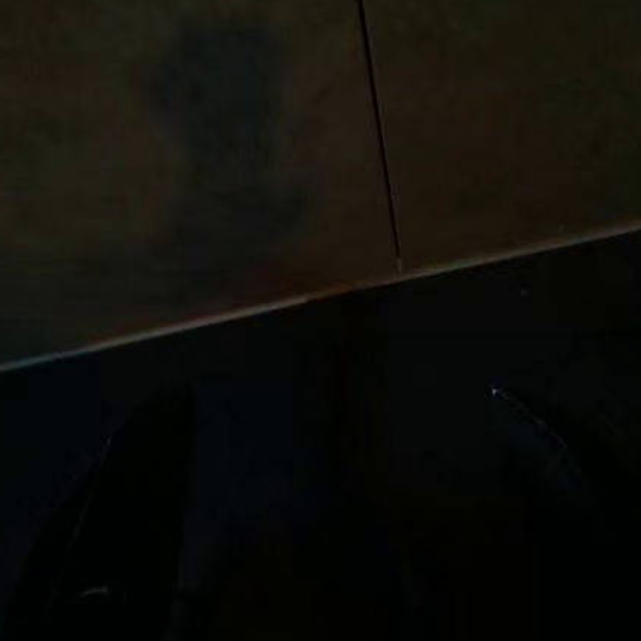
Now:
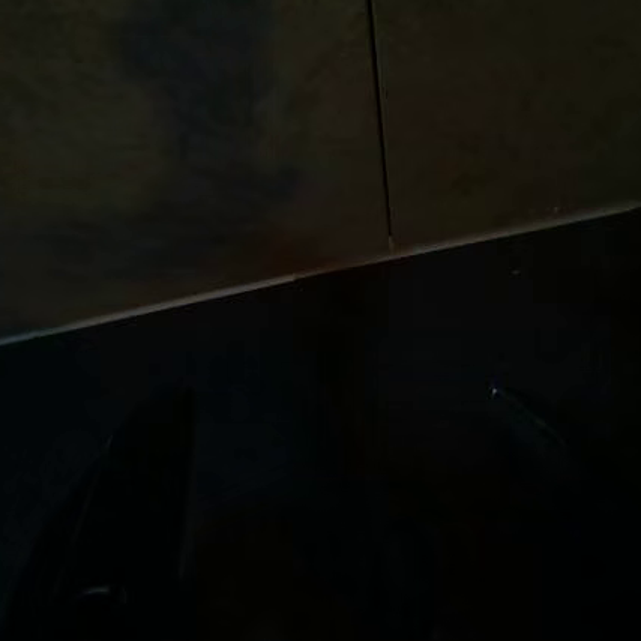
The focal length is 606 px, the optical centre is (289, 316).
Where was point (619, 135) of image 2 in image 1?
[616, 157]
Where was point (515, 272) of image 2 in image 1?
[524, 292]
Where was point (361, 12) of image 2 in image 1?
[358, 46]
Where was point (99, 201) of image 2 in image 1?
[119, 224]
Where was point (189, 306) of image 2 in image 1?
[205, 328]
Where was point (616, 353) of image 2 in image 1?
[625, 371]
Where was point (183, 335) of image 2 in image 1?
[199, 356]
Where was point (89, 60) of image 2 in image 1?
[110, 93]
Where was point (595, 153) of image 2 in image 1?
[594, 175]
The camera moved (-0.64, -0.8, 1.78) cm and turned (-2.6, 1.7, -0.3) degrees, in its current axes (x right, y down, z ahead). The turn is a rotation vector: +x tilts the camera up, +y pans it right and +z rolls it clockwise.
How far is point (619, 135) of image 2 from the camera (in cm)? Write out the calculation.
Same point in image 1: (616, 157)
Lens distortion: small
With the camera's turn undone = (616, 157) rotated by (2.6, -1.7, 0.3) degrees = (598, 132)
Parallax in x = 598 - 619 = -21 px
Pixels from centre = 598 - 289 = 309 px
Depth = (focal length × move right - pixels from centre × move ahead) / parallax = (606 × (-0.64) - 309 × 1.78) / (-21) = (-387.84 - 550.02) / (-21) = -937.86 / (-21) = 44.7 cm
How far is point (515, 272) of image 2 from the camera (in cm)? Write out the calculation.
Same point in image 1: (524, 292)
Lens distortion: small
With the camera's turn undone = (524, 292) rotated by (2.6, -1.7, 0.3) degrees = (504, 266)
Parallax in x = 504 - 515 = -11 px
Pixels from centre = 504 - 289 = 215 px
Depth = (focal length × move right - pixels from centre × move ahead) / parallax = (606 × (-0.64) - 215 × 1.78) / (-11) = (-387.84 - 382.7) / (-11) = -770.54 / (-11) = 70.0 cm
